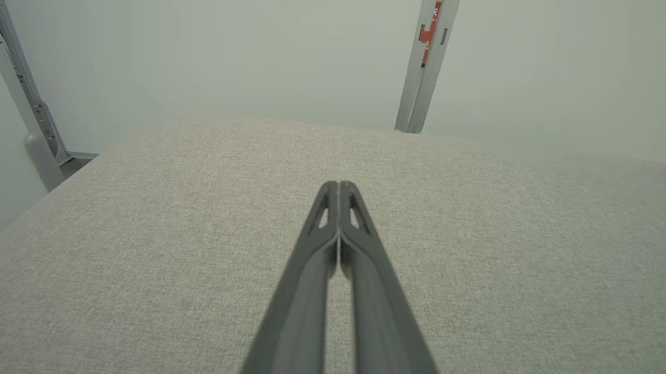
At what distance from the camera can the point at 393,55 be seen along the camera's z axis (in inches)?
26.81

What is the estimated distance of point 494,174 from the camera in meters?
0.377

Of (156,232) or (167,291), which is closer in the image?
(167,291)

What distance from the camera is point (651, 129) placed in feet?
2.496

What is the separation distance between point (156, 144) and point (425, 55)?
60.5 centimetres

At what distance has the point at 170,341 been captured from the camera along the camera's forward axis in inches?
7.41

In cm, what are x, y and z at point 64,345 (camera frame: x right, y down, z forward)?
(-17.0, 10.1, 17.8)

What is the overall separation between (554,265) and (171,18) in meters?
0.827

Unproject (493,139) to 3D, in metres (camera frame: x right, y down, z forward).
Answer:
(0.444, -0.131, 0.802)

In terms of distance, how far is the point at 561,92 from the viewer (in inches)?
28.11

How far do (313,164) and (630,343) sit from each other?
32.1 centimetres

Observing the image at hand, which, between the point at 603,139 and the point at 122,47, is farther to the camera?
the point at 603,139

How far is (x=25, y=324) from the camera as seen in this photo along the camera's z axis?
0.185 metres

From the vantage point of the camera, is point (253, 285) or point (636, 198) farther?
point (636, 198)

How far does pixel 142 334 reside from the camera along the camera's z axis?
0.189 metres

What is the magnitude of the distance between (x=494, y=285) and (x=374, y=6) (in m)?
0.612

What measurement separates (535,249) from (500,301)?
0.260 ft

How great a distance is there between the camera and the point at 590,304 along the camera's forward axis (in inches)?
9.09

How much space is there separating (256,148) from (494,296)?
307 mm

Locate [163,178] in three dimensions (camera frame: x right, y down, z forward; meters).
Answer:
(-0.187, -0.009, 0.320)

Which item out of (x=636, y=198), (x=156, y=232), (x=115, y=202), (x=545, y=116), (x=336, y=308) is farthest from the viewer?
(x=545, y=116)

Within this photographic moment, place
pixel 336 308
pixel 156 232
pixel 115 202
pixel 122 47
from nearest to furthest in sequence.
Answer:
pixel 336 308, pixel 156 232, pixel 115 202, pixel 122 47

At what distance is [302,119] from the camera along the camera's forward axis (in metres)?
0.780
